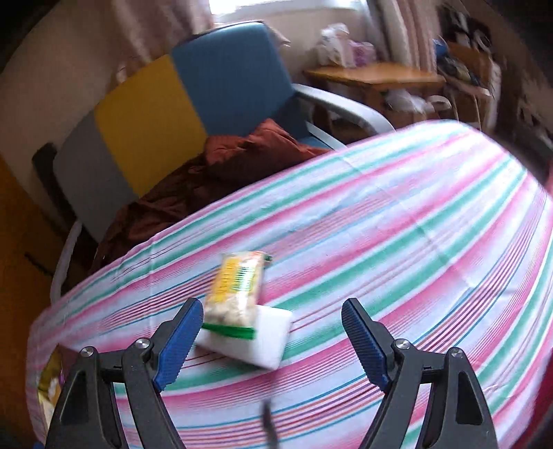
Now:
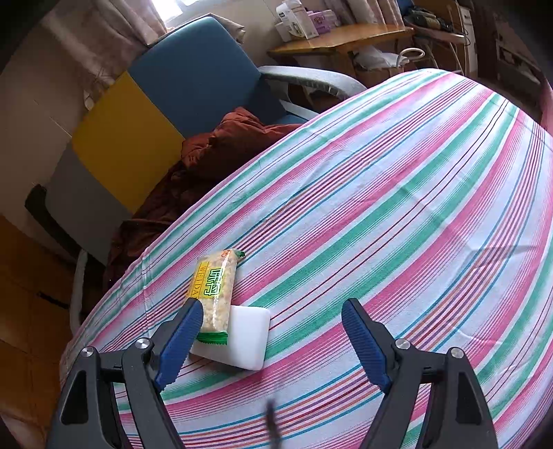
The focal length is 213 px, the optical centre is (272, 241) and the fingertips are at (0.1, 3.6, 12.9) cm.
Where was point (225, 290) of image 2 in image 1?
[255, 289]
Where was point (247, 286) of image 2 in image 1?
[272, 289]
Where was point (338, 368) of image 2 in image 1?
[351, 373]
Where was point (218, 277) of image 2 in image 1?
[248, 275]
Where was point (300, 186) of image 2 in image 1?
[331, 207]
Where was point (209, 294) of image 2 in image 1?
[239, 289]
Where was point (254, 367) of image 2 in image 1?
[271, 366]
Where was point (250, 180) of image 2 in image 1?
[282, 191]
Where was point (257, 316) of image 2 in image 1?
[282, 318]
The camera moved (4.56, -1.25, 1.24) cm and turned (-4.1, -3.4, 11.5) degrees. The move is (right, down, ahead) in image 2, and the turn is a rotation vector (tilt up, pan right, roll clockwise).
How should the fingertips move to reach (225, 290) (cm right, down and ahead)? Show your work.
Match in image 1: (255, 289)
Lens distortion: small
Without the rotation = (255, 289) rotated by (4.1, 3.4, -11.5) degrees = (276, 274)
Disparity in x = 276 − 225 = 51 px
Pixels from centre = 276 − 272 = 4 px
Depth = (focal length × move right − pixels from centre × move ahead) ÷ disparity = (213 × 4.56 − 4 × 1.24) ÷ 51 = (971.28 − 4.96) ÷ 51 = 966.32 ÷ 51 = 18.9 cm
Right of the camera ≈ -4.2 cm
Down from the camera ≈ 4.5 cm
Offset = (right, down, depth) − fingertips = (-4.2, 4.5, 18.9) − (0.1, 3.6, 12.9) = (-4.3, 0.9, 6.0) cm
If I closed now, would that point be between the fingertips? no
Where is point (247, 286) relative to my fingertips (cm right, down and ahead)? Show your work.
Match in image 1: (272, 289)
Lens distortion: small
Without the rotation = (272, 289) rotated by (4.1, 3.4, -11.5) degrees = (292, 271)
Disparity in x = 292 − 247 = 45 px
Pixels from centre = 292 − 272 = 20 px
Depth = (focal length × move right − pixels from centre × move ahead) ÷ disparity = (213 × 4.56 − 20 × 1.24) ÷ 45 = (971.28 − 24.8) ÷ 45 = 946.48 ÷ 45 = 21.0 cm
Right of the camera = (x − centre x) × depth ÷ focal length = (247 − 272) × 21.0 ÷ 213 = -2.5 cm
Down from the camera = (y − centre y) × depth ÷ focal length = (286 − 241) × 21.0 ÷ 213 = 4.4 cm
Offset = (right, down, depth) − fingertips = (-2.5, 4.4, 21.0) − (0.1, 3.6, 12.9) = (-2.6, 0.8, 8.1) cm
If I closed now, would that point be between the fingertips? no
